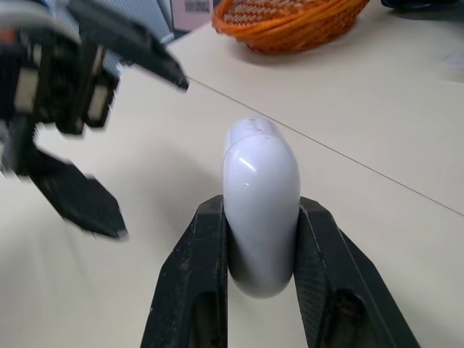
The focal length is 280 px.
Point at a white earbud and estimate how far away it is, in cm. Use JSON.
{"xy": [259, 167], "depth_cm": 7.1}
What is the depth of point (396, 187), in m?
0.244
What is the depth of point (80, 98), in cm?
16.2
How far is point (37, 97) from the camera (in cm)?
14.6
